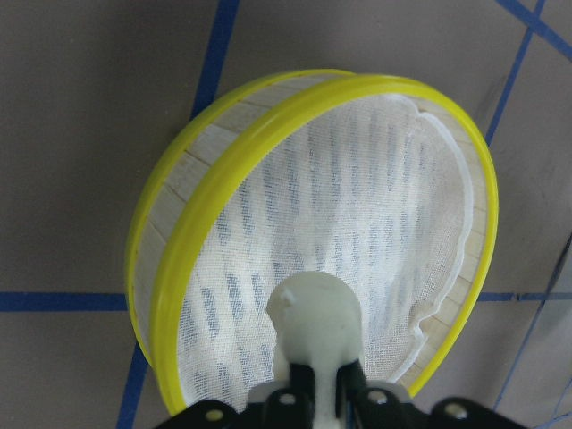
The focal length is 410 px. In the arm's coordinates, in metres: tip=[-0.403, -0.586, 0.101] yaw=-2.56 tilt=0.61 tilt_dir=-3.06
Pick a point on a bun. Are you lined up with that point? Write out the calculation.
Bun: at (319, 317)
Where the gripper would land if lowered straight down: (243, 285)
Offset right in the image ≈ -0.003 m
Offset up in the image ≈ 0.025 m (measured in the arm's xy plane; from this camera angle, the point appears below the landing spot)
Image right, in the arm's axes = (cos(yaw), sin(yaw)) = (cos(-2.56), sin(-2.56)) = (-0.836, -0.549)
Image up, in the arm's axes = (-sin(yaw), cos(yaw)) = (0.549, -0.836)
Move = offset right × image right + offset up × image up = -0.003 × (-0.836, -0.549) + 0.025 × (0.549, -0.836) = (0.016, -0.019) m
Goal = tip + move = (-0.403, -0.586) + (0.016, -0.019) = (-0.387, -0.605) m
Length of the move = √(0.016² + (-0.019)²) = 0.025 m
Lined up (within 0.02 m)? 0.025 ≥ 0.02, so no
